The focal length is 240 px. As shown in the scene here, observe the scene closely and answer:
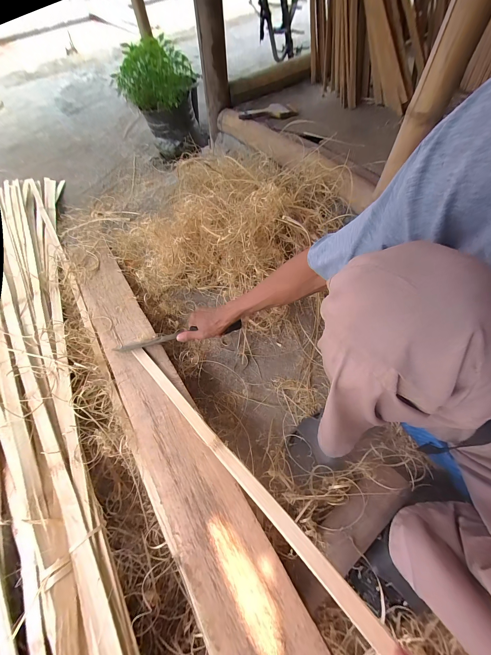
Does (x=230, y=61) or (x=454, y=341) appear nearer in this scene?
(x=454, y=341)

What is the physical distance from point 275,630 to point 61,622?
0.320 metres

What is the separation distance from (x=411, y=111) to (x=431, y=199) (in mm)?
465

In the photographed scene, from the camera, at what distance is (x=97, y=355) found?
2.013ft

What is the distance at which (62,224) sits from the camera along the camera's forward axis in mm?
979

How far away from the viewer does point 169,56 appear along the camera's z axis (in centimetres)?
93.7

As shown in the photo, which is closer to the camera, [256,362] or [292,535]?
[292,535]

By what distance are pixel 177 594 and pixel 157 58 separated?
1.558m

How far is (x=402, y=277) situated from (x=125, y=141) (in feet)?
5.499

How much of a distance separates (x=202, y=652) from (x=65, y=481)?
34.8 centimetres

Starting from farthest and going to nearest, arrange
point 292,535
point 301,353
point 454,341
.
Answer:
point 301,353
point 292,535
point 454,341

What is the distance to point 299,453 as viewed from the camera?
50.3 centimetres

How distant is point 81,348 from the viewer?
614 millimetres

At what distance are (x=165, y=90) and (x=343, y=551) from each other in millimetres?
1452

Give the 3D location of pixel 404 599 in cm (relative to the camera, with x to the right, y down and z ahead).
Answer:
(25.4, 43.4, 38.6)

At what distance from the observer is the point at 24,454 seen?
0.477m

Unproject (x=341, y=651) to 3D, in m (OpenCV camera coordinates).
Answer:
(0.153, 0.513, 0.383)

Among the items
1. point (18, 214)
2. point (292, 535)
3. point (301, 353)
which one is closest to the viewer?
point (292, 535)

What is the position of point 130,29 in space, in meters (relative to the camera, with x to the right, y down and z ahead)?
(-0.756, -1.951, 1.585)

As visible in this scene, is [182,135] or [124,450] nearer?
[124,450]

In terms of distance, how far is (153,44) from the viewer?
91.5cm

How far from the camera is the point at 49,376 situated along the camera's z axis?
563 mm

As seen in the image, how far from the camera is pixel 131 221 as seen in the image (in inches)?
36.10
